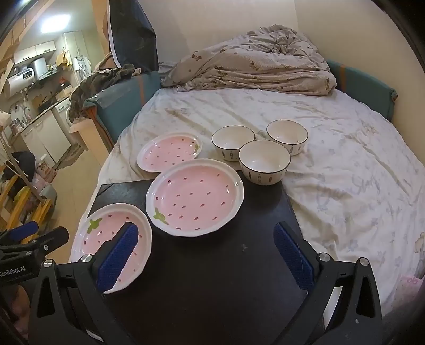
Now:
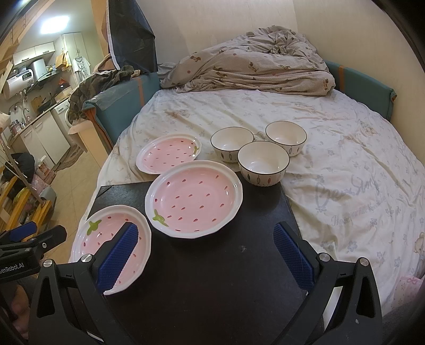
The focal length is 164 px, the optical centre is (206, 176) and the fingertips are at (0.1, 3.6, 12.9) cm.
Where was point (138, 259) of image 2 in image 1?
[139, 257]
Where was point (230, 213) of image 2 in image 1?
[231, 212]
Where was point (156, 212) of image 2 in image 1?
[156, 210]
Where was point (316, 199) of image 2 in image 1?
[317, 198]
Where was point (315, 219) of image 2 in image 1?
[316, 218]
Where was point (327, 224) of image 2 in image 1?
[328, 223]
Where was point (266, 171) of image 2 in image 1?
[267, 170]
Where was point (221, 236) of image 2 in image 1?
[222, 235]
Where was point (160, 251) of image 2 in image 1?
[160, 250]
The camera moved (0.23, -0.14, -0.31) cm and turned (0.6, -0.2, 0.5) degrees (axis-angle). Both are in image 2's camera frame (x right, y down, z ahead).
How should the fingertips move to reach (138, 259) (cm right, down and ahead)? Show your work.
Match in image 1: (139, 257)
Lens distortion: too large to triangulate
Depth by eye: about 24.5 cm
Right of the camera: about -11.9 cm
Down from the camera: about 14.5 cm
Offset = (right, down, depth) - fingertips = (-11.9, 14.5, 24.5) - (0.1, 3.6, 12.9) = (-12.0, 10.9, 11.6) cm
Between the fingers? no
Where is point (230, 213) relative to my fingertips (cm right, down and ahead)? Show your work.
Match in image 1: (231, 212)
Lens distortion: small
Corrected for the turn = (231, 212) rotated by (-0.6, 0.2, -0.5) degrees = (232, 214)
Disparity in x = 232 - 230 = 2 px, too small to triangulate
Depth by eye: about 28.1 cm
Right of the camera: about 4.3 cm
Down from the camera: about 6.5 cm
Offset = (right, down, depth) - fingertips = (4.3, 6.5, 28.1) - (0.1, 3.6, 12.9) = (4.2, 2.9, 15.2) cm
Between the fingers? no
